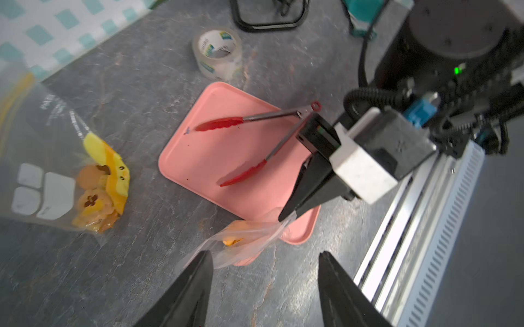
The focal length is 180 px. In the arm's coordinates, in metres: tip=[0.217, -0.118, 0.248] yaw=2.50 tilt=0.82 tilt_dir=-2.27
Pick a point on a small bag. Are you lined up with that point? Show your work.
Small bag: at (243, 240)
Spot straight below the gripper: (257, 246)
Gap right in the image ~ -0.015 m
Gap up in the image ~ 0.005 m
Image right, in the arm's axes = (cos(yaw), sin(yaw)) = (cos(2.50), sin(2.50)) = (-0.801, 0.598)
Image up, in the arm's axes = (-sin(yaw), cos(yaw)) = (-0.598, -0.801)
Move = gap right * image right + gap up * image up = -0.015 * (-0.801, 0.598) + 0.005 * (-0.598, -0.801) = (0.009, -0.013) m
Target = tip + move = (0.217, -0.118) + (0.009, -0.013) = (0.226, -0.131) m
Distance to move = sqrt(0.009**2 + (-0.013)**2) = 0.016 m
Lined up (within 0.02 m)? 0.016 < 0.02, so yes
